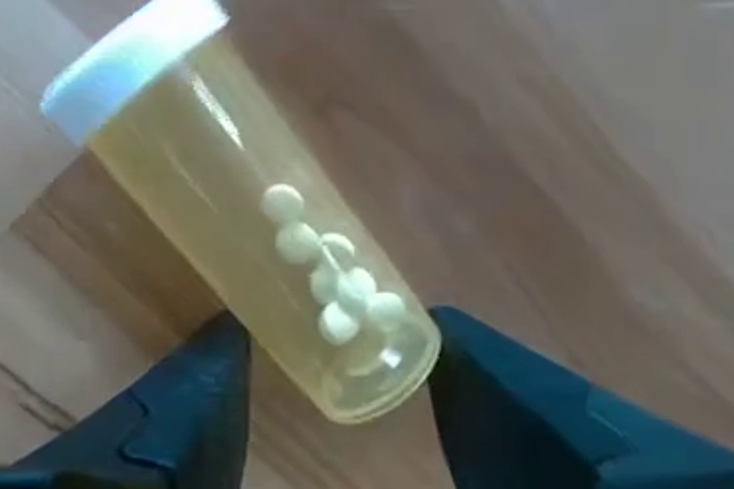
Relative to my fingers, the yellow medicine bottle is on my left.
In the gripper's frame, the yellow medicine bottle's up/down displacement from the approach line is 0.027 m up.
